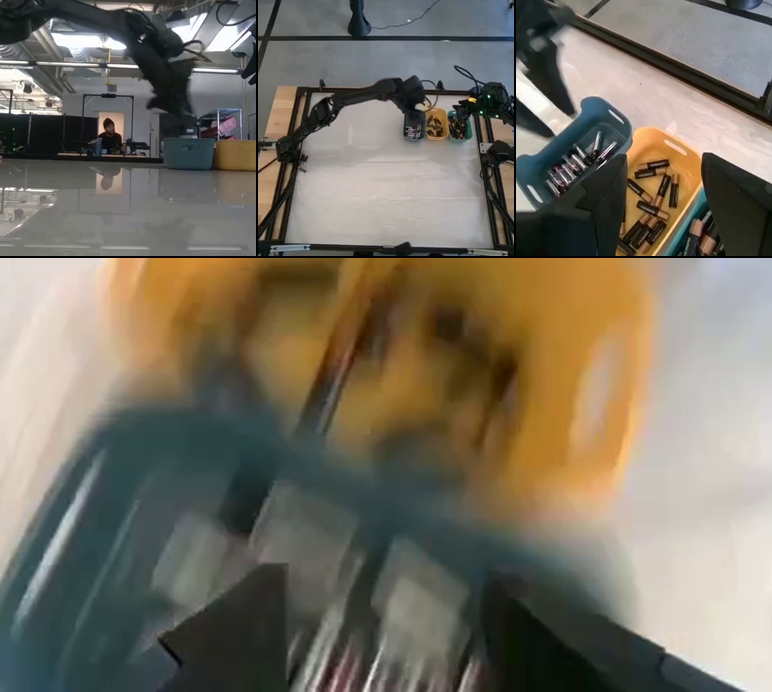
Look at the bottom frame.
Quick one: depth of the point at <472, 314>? 24.7 centimeters
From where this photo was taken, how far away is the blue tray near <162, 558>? 19.3 centimeters
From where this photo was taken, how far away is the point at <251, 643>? 7.5 centimeters
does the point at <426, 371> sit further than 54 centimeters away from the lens nope
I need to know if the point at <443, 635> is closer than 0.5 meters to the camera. yep
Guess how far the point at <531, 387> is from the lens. 25.0 centimeters
